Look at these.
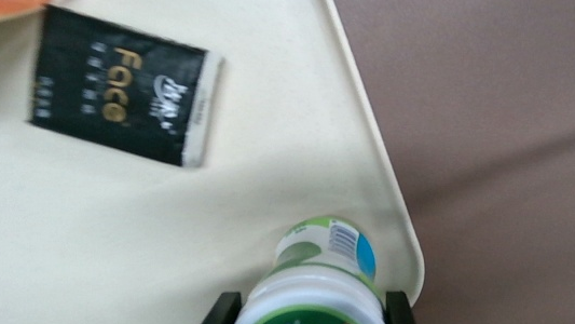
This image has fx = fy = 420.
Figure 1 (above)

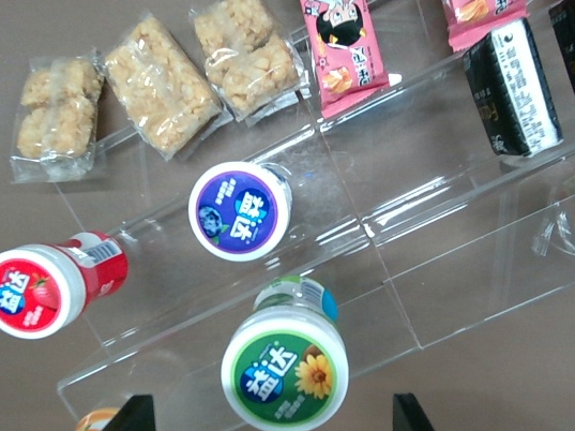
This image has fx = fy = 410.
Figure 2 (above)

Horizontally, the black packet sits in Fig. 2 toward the right.
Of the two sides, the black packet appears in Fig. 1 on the left.
